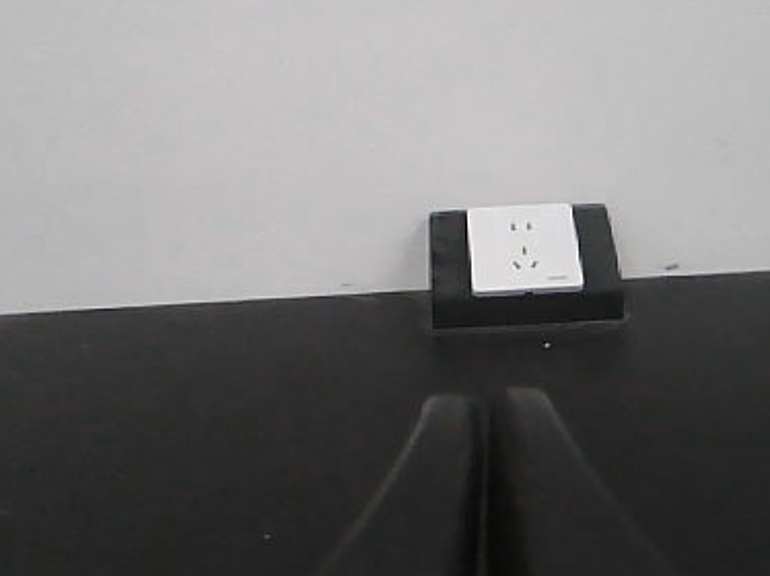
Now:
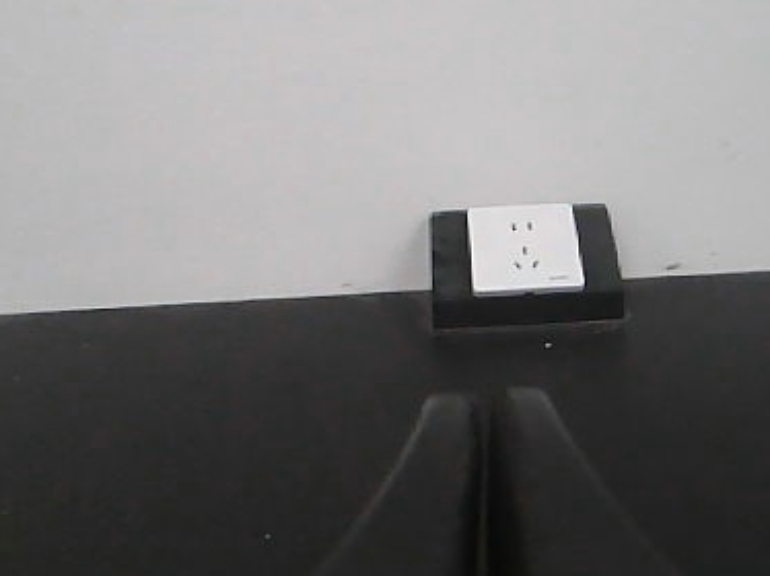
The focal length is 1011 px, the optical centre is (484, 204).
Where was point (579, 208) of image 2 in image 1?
[578, 208]
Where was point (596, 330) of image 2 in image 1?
[595, 330]
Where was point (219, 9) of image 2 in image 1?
[218, 9]
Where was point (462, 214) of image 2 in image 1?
[461, 215]
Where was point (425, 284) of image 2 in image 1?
[424, 284]
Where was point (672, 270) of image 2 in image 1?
[671, 270]
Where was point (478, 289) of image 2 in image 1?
[478, 288]
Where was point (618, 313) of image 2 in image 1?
[617, 313]
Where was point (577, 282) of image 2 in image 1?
[576, 282]
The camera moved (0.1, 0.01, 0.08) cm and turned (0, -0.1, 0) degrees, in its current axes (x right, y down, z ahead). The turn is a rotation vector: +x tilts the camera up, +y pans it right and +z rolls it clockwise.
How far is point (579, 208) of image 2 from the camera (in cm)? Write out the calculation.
In image 1: (578, 208)
Lens distortion: small
With the camera's turn undone = (578, 208) rotated by (0, 0.1, 0) degrees = (580, 208)
Parallax in x = 580 − 579 = 1 px, too small to triangulate
Estimated depth ≈ 82.9 cm
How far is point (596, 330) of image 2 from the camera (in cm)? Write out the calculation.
In image 1: (595, 330)
Lens distortion: small
With the camera's turn undone = (595, 330) rotated by (0, 0.1, 0) degrees = (597, 330)
Parallax in x = 597 − 596 = 1 px, too small to triangulate
Estimated depth ≈ 74.9 cm
